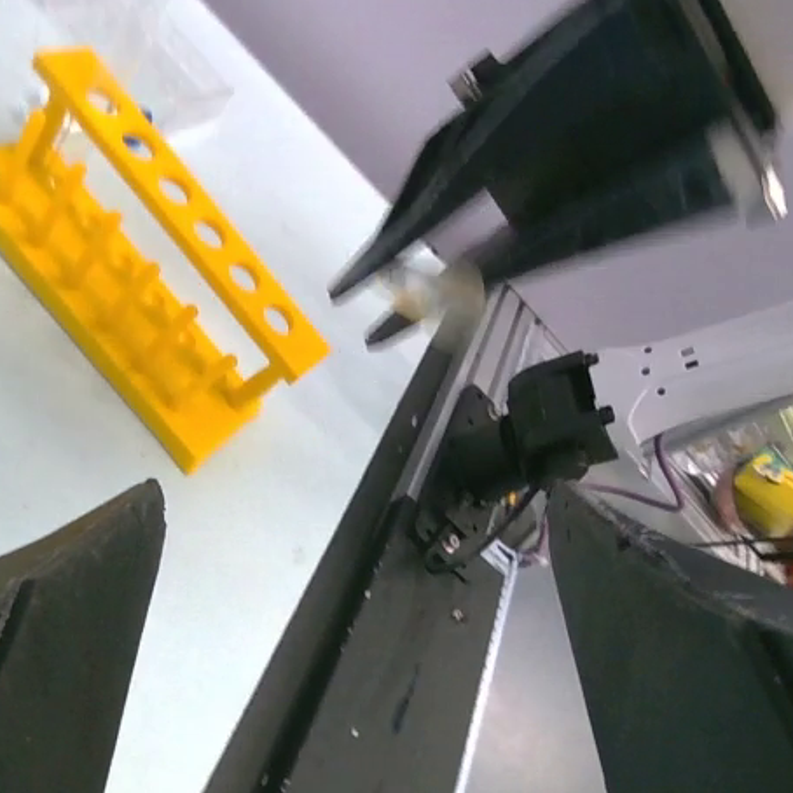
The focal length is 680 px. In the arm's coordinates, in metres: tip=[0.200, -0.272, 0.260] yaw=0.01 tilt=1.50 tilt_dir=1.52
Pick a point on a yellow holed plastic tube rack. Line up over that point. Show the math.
Yellow holed plastic tube rack: pixel (23, 194)
Where the gripper would land: (17, 697)
Offset right in the picture: about -0.077 m
Offset up in the picture: about 0.264 m
Picture right, in the arm's axes = (cos(yaw), sin(yaw)) = (cos(0.01), sin(0.01)) = (1.000, 0.010)
Picture up, in the arm's axes = (-sin(yaw), cos(yaw)) = (-0.010, 1.000)
Move = offset right * picture right + offset up * picture up = -0.077 * (1.000, 0.010) + 0.264 * (-0.010, 1.000) = (-0.080, 0.263) m
New position = tip + move = (0.200, -0.272) + (-0.080, 0.263) = (0.120, -0.009) m
Length of the move = sqrt((-0.080)^2 + 0.263^2) = 0.275 m
Lined up to begin with (within 0.02 m)? 0.275 >= 0.02, so no
